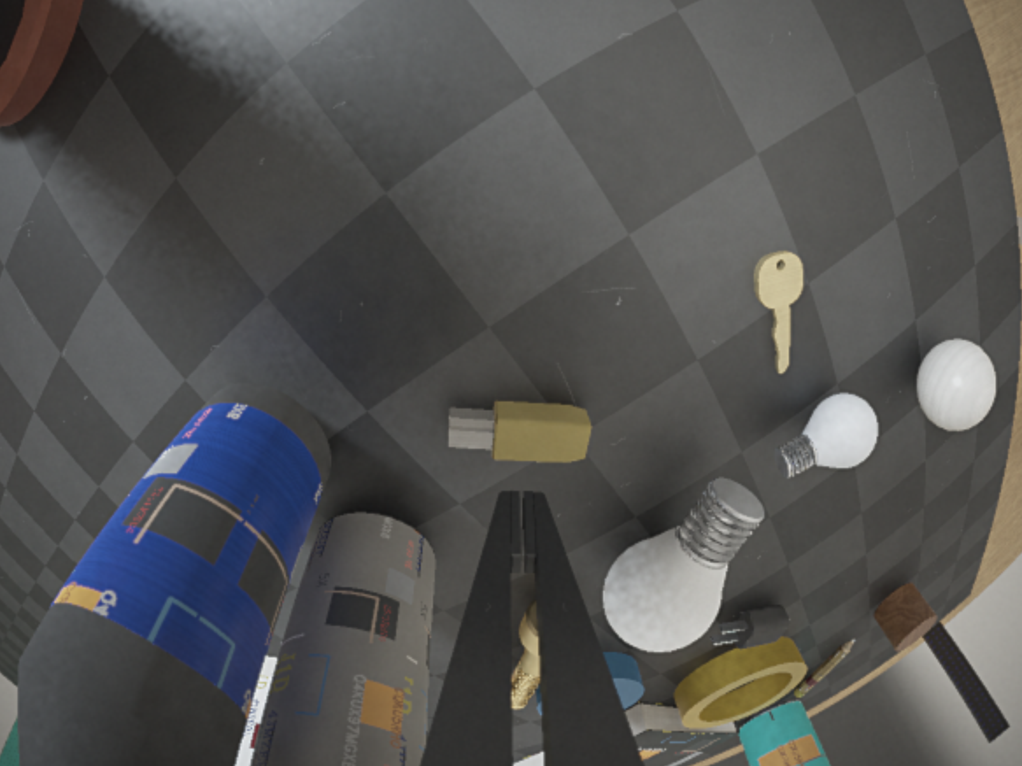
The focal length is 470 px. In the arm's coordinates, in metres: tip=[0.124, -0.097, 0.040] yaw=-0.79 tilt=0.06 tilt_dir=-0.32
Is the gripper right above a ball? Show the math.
Ball: at (956, 384)
Going straight down, the gripper lands at: (509, 399)
Error right in the picture ≈ 0.189 m
Error up in the picture ≈ 0.019 m
Picture right, in the arm's axes = (cos(yaw), sin(yaw)) = (cos(-0.79), sin(-0.79)) = (0.704, -0.710)
Picture up, in the arm's axes = (-sin(yaw), cos(yaw)) = (0.710, 0.704)
Move = error right × picture right + error up × picture up = 0.189 × (0.704, -0.710) + 0.019 × (0.710, 0.704) = (0.147, -0.121) m
Target = tip + move = (0.124, -0.097) + (0.147, -0.121) = (0.271, -0.218) m
Length of the move = √(0.147² + (-0.121)²) = 0.190 m
Lined up (within 0.02 m)? 0.190 ≥ 0.02, so no
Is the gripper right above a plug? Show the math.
Plug: at (523, 432)
Going straight down, the gripper lands at: (509, 399)
Error right in the picture ≈ 0.004 m
Error up in the picture ≈ -0.004 m
Picture right, in the arm's axes = (cos(yaw), sin(yaw)) = (cos(-0.79), sin(-0.79)) = (0.704, -0.710)
Picture up, in the arm's axes = (-sin(yaw), cos(yaw)) = (0.710, 0.704)
Move = error right × picture right + error up × picture up = 0.004 × (0.704, -0.710) + (-0.004) × (0.710, 0.704) = (0.000, -0.006) m
Target = tip + move = (0.124, -0.097) + (0.000, -0.006) = (0.124, -0.103) m
Length of the move = √(0.000² + (-0.006)²) = 0.006 m
Lined up (within 0.02 m)? 0.006 < 0.02, so yes
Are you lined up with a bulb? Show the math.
Bulb: at (681, 572)
Going straight down, the gripper lands at: (509, 399)
Error right in the picture ≈ 0.064 m
Error up in the picture ≈ -0.055 m
Picture right, in the arm's axes = (cos(yaw), sin(yaw)) = (cos(-0.79), sin(-0.79)) = (0.704, -0.710)
Picture up, in the arm's axes = (-sin(yaw), cos(yaw)) = (0.710, 0.704)
Move = error right × picture right + error up × picture up = 0.064 × (0.704, -0.710) + (-0.055) × (0.710, 0.704) = (0.006, -0.084) m
Target = tip + move = (0.124, -0.097) + (0.006, -0.084) = (0.130, -0.181) m
Length of the move = √(0.006² + (-0.084)²) = 0.084 m
Lined up (within 0.02 m)? 0.084 ≥ 0.02, so no
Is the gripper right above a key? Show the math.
Key: at (779, 295)
Going straight down, the gripper lands at: (509, 399)
Error right in the picture ≈ 0.094 m
Error up in the picture ≈ 0.042 m
Picture right, in the arm's axes = (cos(yaw), sin(yaw)) = (cos(-0.79), sin(-0.79)) = (0.704, -0.710)
Picture up, in the arm's axes = (-sin(yaw), cos(yaw)) = (0.710, 0.704)
Move = error right × picture right + error up × picture up = 0.094 × (0.704, -0.710) + 0.042 × (0.710, 0.704) = (0.096, -0.037) m
Target = tip + move = (0.124, -0.097) + (0.096, -0.037) = (0.220, -0.134) m
Length of the move = √(0.096² + (-0.037)²) = 0.103 m
Lined up (within 0.02 m)? 0.103 ≥ 0.02, so no
